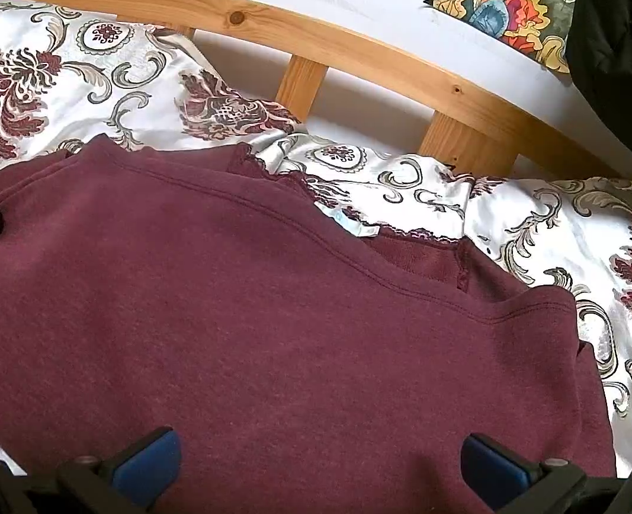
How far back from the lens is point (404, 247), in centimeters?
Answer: About 31.2 cm.
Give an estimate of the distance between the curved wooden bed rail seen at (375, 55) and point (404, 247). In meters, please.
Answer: About 0.303 m.
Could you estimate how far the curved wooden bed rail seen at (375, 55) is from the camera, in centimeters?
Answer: About 49.5 cm.
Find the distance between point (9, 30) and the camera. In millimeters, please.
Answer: About 350 mm.
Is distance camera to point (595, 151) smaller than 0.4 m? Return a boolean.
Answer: False
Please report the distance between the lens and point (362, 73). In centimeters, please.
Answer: About 50.4 cm.
